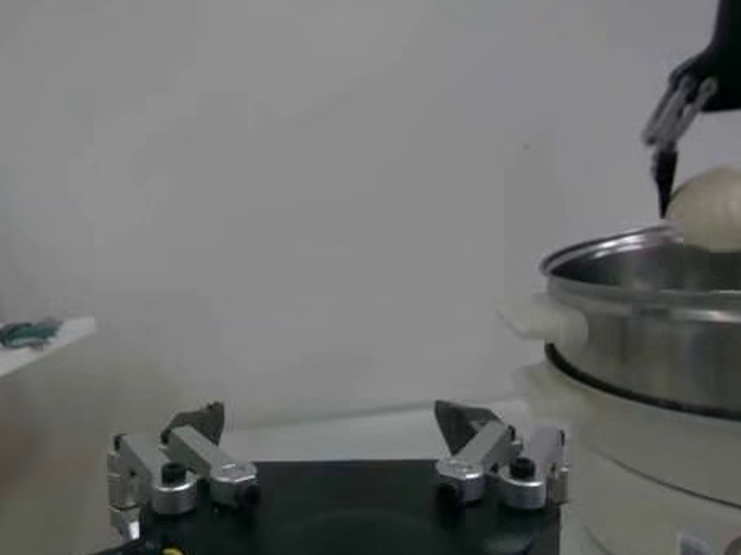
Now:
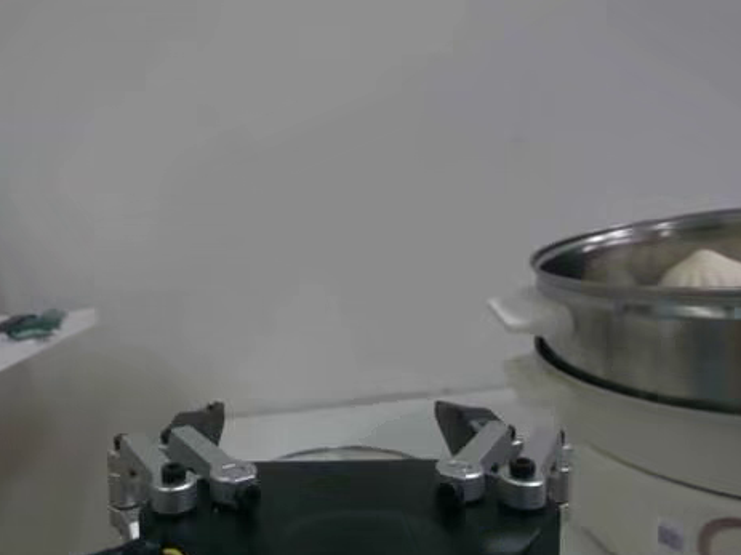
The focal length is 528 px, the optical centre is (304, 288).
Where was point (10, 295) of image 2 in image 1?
[5, 302]
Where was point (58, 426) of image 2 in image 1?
[53, 436]
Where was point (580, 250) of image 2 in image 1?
[592, 255]
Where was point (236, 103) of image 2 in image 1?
[236, 107]
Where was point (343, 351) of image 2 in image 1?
[344, 359]
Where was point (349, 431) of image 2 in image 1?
[351, 441]
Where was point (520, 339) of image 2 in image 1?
[531, 346]
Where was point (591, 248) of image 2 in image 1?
[603, 254]
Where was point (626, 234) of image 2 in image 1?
[638, 240]
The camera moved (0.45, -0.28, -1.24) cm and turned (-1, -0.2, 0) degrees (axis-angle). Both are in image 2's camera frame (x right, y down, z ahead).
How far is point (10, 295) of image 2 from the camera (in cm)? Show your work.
Same point in image 1: (5, 302)
Lens distortion: small
Without the rotation = (5, 302) rotated by (1, 0.2, 0) degrees = (8, 293)
Disparity in x = 8 - 10 = -2 px, too small to triangulate
Estimated depth ≈ 80.9 cm
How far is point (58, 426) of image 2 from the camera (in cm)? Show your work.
Same point in image 1: (53, 436)
Lens distortion: small
Without the rotation = (53, 436) rotated by (1, 0.2, 0) degrees = (56, 426)
Disparity in x = 56 - 58 = -2 px, too small to triangulate
Estimated depth ≈ 85.9 cm
